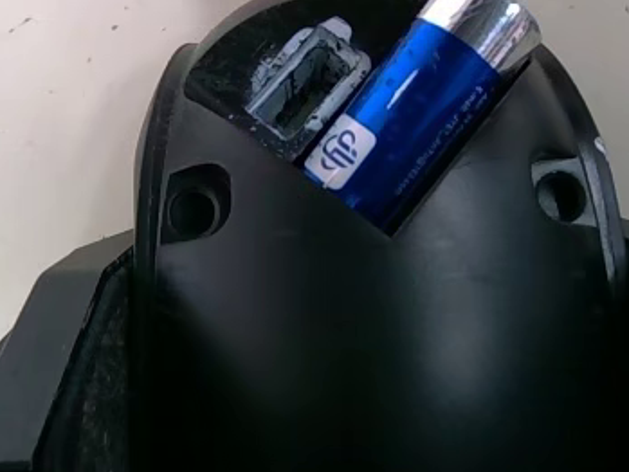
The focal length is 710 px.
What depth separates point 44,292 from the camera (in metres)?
0.074

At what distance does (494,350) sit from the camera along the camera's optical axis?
0.075 metres

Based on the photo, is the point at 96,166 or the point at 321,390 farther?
the point at 96,166

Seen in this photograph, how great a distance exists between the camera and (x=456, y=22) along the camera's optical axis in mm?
78

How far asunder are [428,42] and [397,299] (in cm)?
2.9

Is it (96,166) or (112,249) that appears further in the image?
(96,166)

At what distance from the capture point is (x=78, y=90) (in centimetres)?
11.1

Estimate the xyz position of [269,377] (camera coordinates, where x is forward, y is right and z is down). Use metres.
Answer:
(0.074, -0.005, 0.014)

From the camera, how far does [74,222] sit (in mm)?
105

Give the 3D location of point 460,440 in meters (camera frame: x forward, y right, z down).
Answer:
(0.074, 0.015, 0.021)

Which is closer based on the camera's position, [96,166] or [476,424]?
[476,424]

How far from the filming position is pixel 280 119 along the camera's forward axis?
0.080 m

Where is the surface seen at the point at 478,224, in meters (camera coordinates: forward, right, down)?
(0.078, 0.018, -0.001)

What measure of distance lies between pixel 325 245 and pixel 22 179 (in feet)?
0.186

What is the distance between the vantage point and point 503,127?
0.266 feet

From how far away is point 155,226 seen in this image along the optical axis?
0.257 ft

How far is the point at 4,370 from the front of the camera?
64 mm

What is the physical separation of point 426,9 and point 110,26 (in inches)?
2.28

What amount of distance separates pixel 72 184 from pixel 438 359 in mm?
62
